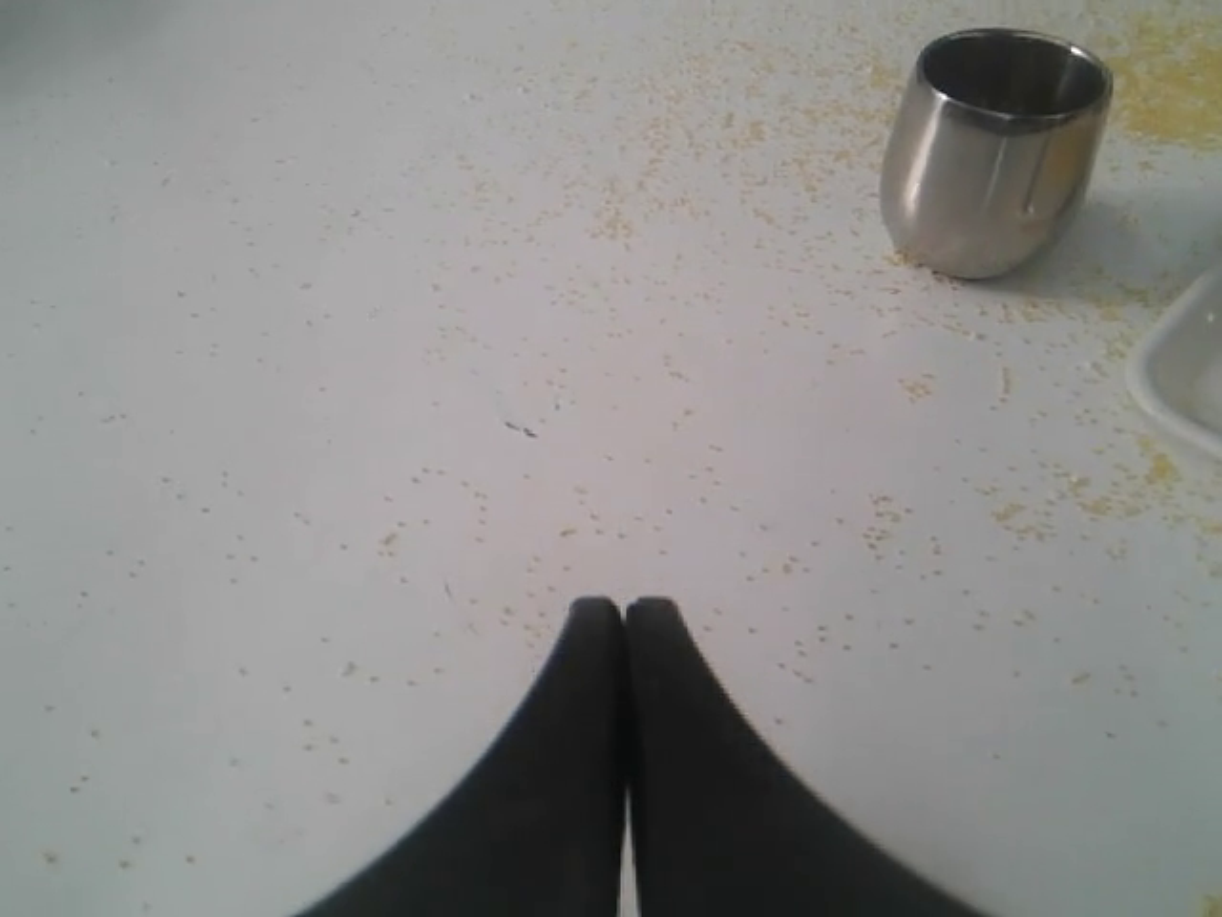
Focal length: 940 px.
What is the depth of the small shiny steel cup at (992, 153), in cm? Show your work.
Physical size ≈ 7.0 cm
Edge pixels: (895, 125), (1087, 181)
Size in the image = sqrt((1087 - 895)^2 + (181 - 125)^2) = 200 px
Depth = focal length * physical size / size in the image = 940 * 7.0 / 200 = 32.9 cm
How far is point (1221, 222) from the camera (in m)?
0.390
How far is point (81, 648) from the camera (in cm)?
28.8
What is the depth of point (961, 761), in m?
0.245
